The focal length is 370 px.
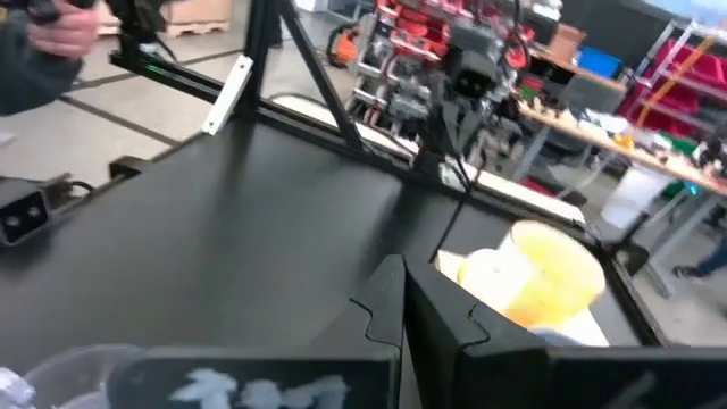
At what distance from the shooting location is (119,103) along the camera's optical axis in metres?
2.20

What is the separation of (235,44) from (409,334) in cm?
428.8

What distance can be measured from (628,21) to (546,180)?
227.3 centimetres

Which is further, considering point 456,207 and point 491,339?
point 456,207

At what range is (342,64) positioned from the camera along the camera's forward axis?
3632 mm

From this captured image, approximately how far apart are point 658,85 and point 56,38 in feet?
15.27

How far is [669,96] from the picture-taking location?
11.368 ft

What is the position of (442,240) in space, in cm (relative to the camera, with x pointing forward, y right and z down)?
(55.9, 11.9, 5.2)

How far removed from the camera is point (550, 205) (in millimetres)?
808

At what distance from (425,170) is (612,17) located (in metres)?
4.28

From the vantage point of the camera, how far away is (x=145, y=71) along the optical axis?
696 mm

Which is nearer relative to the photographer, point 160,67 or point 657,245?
point 160,67

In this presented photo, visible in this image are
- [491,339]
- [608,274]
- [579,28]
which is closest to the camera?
[491,339]

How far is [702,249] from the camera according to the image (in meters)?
3.26

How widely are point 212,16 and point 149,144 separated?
227.6 centimetres

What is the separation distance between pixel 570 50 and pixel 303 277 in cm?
419.0

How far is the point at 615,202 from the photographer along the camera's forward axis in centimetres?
307.0

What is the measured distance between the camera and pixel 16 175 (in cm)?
149.0

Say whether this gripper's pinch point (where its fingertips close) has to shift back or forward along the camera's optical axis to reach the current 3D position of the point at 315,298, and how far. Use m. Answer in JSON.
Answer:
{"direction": "forward", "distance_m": 0.283}

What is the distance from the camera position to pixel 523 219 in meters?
0.71

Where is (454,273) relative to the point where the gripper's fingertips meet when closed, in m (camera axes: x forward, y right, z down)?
(0.318, 0.095, 0.060)

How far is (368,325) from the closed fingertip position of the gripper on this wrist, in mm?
47

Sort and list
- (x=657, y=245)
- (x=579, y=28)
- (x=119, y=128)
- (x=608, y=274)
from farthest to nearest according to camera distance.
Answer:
(x=579, y=28)
(x=657, y=245)
(x=119, y=128)
(x=608, y=274)

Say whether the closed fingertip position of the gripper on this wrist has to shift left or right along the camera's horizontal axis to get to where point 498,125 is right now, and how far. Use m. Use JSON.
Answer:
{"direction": "right", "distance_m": 0.168}

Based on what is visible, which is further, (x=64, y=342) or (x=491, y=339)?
(x=64, y=342)

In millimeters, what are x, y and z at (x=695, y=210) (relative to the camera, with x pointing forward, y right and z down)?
(2464, 2248, 32)

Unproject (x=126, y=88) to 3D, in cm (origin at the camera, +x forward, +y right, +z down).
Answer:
(239.4, -156.3, -77.7)
